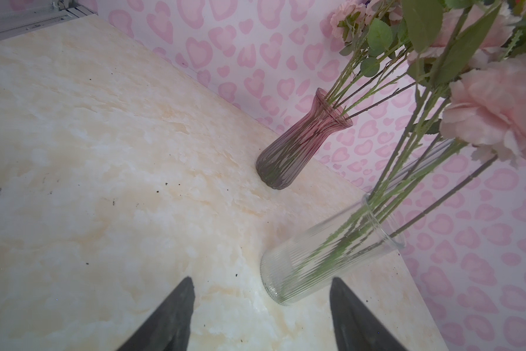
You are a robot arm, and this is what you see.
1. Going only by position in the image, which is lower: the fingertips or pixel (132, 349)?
pixel (132, 349)
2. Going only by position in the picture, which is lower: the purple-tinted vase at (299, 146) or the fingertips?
the fingertips
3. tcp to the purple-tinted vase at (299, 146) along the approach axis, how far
about 0.336 m
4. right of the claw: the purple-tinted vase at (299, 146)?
yes
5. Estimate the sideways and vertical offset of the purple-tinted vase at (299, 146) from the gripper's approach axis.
0.088 m right and 0.047 m down
